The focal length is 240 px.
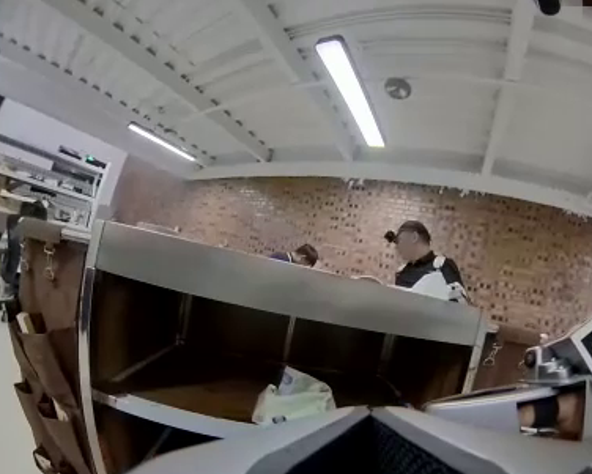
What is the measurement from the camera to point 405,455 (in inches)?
2.17

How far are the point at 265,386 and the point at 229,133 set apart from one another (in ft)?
11.07

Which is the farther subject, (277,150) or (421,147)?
(277,150)

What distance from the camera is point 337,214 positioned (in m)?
2.94

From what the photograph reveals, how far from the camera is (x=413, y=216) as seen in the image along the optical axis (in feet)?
8.20

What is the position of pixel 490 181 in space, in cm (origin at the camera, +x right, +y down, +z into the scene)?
(210.5, -74.1, 215.7)

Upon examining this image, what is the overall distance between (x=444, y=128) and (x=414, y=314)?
2538 mm

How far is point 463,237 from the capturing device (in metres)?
2.16

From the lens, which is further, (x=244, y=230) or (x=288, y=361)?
(x=244, y=230)

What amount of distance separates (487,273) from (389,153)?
184.9 centimetres

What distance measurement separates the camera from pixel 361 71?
1898 millimetres

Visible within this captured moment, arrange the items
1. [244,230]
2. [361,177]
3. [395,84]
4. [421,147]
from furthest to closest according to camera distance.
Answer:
[244,230] → [361,177] → [421,147] → [395,84]

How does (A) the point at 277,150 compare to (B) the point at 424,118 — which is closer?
(B) the point at 424,118

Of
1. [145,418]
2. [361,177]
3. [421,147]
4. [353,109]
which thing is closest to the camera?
[145,418]

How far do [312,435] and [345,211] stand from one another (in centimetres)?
292.8

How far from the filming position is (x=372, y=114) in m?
1.89

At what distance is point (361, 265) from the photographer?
2588mm

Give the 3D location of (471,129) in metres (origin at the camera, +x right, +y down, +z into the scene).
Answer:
(1.655, -1.177, 1.964)

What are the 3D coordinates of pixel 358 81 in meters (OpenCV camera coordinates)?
(0.386, -1.138, 1.600)

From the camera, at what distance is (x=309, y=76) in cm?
210.0

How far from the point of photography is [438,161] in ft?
8.21

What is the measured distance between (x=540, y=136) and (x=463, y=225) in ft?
3.98

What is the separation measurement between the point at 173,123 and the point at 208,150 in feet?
2.81
